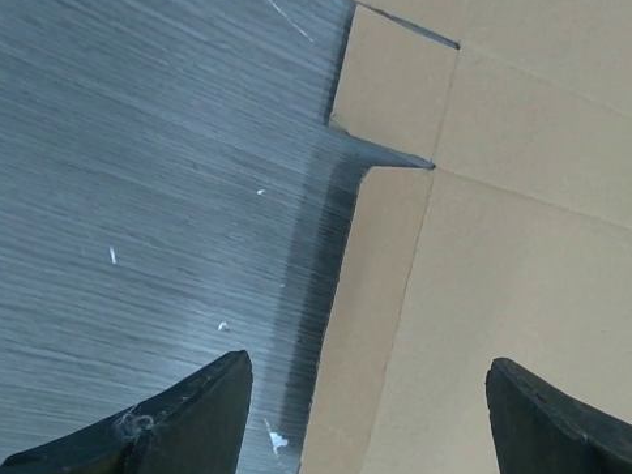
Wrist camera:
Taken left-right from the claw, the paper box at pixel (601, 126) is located 13.3 centimetres right.
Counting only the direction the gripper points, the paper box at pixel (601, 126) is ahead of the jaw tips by 18.1 centimetres.
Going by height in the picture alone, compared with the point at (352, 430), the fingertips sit higher.
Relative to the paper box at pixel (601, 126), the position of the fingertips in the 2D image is lower.
